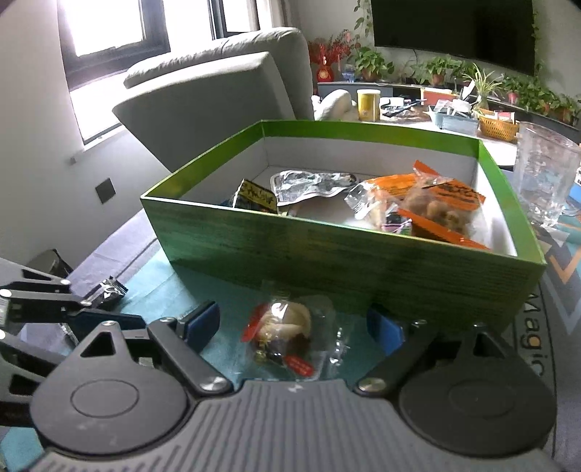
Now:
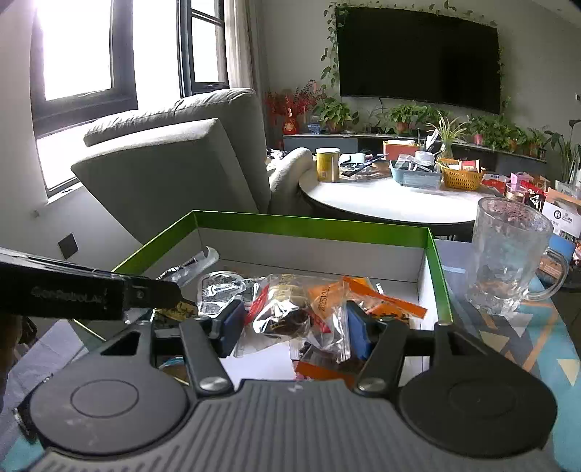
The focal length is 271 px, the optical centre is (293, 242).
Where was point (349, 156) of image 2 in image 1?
[388, 100]
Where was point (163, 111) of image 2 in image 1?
[209, 49]
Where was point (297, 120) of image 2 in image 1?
[331, 68]
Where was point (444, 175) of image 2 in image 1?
[481, 123]
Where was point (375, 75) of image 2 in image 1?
[409, 27]
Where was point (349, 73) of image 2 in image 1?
[384, 24]
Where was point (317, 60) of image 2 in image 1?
[349, 11]
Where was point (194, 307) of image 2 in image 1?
[273, 196]
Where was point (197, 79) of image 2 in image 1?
[228, 29]
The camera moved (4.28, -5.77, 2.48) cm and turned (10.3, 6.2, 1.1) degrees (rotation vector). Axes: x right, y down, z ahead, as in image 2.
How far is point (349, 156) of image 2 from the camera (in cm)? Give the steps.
Same point in image 1: (388, 100)
Lens distortion: too large to triangulate
Estimated depth ≈ 106.9 cm
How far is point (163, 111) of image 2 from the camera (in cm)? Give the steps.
Same point in image 1: (209, 49)
Lens distortion: too large to triangulate
Estimated depth ≈ 56.3 cm
